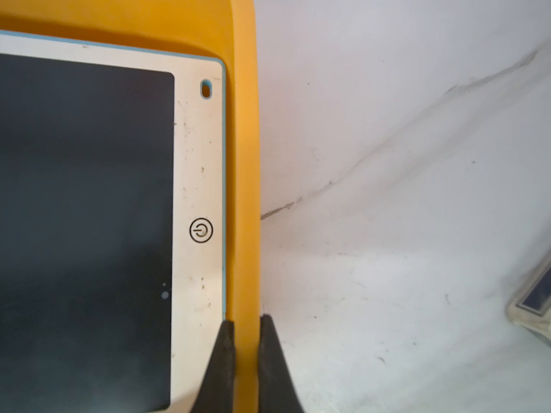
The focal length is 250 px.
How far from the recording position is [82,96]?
0.348ft

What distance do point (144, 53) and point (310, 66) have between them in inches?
3.73

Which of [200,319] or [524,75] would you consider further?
[524,75]

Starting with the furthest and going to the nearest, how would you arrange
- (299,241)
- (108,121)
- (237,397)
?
(299,241) > (108,121) > (237,397)

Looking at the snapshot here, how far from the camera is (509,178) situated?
0.510ft

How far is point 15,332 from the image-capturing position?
0.319 feet

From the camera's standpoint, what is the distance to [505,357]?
152 mm

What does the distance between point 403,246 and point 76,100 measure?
0.185 m

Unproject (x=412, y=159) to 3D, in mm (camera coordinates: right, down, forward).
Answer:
(76, -25, 154)

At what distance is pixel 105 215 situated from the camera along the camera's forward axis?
109 millimetres

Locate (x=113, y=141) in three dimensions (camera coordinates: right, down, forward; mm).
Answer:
(-80, -30, 111)

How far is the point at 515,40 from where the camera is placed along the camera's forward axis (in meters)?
0.159

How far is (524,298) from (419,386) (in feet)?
0.221

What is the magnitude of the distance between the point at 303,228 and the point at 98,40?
0.149 metres

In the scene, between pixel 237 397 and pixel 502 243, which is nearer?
pixel 237 397

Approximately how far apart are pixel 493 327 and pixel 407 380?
51 millimetres

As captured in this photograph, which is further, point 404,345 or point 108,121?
point 404,345

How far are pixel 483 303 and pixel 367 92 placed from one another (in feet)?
0.406

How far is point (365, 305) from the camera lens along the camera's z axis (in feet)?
0.495

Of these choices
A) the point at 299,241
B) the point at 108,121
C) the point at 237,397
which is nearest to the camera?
the point at 237,397

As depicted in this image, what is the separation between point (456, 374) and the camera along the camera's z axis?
15.1 cm

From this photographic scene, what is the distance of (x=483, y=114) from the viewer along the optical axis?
15.6cm

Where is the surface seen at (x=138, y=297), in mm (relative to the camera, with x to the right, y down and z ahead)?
(-67, 41, 114)
